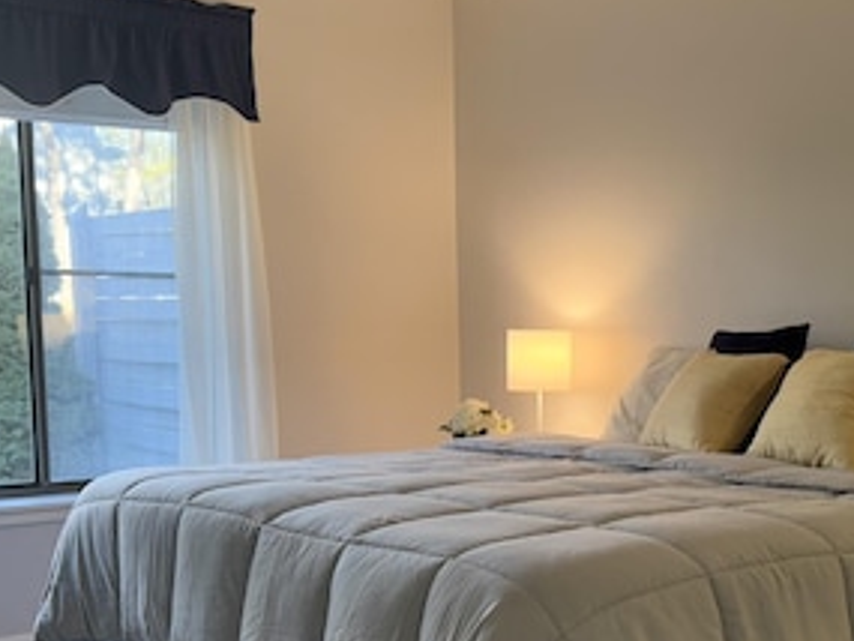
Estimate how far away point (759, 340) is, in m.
4.320
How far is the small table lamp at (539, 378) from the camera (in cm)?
505.5
